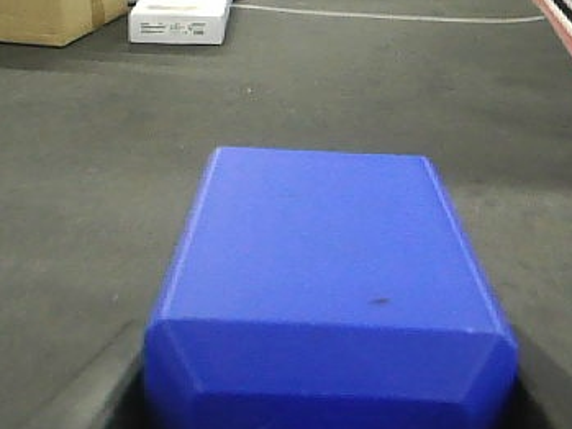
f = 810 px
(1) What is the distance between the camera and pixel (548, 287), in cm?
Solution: 61.1
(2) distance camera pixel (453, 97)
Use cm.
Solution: 102.3
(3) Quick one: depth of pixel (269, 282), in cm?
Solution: 10.8
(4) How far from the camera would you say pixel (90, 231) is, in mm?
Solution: 687
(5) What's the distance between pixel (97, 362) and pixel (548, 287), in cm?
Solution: 55.0
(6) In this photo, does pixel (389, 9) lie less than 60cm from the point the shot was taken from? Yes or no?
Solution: No
